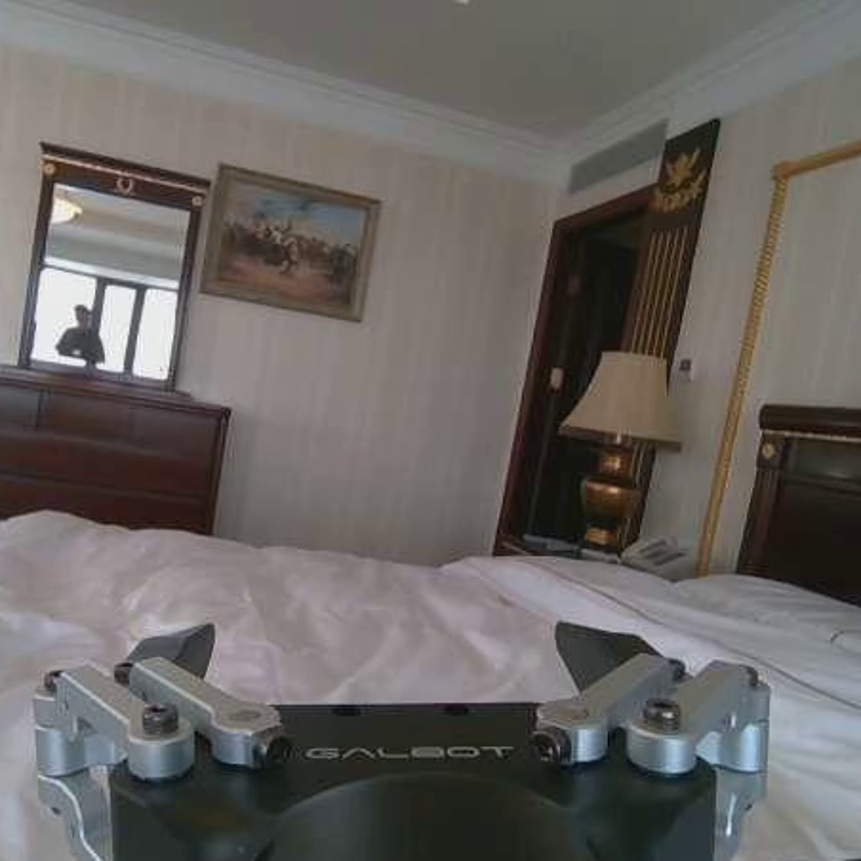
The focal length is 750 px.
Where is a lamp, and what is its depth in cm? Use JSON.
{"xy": [623, 410], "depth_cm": 260.5}
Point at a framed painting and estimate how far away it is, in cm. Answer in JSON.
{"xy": [290, 242], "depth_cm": 359.5}
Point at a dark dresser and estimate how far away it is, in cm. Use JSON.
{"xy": [107, 452], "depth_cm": 305.7}
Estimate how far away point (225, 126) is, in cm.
346.2
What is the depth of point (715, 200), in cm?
275.7
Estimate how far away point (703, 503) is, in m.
2.595
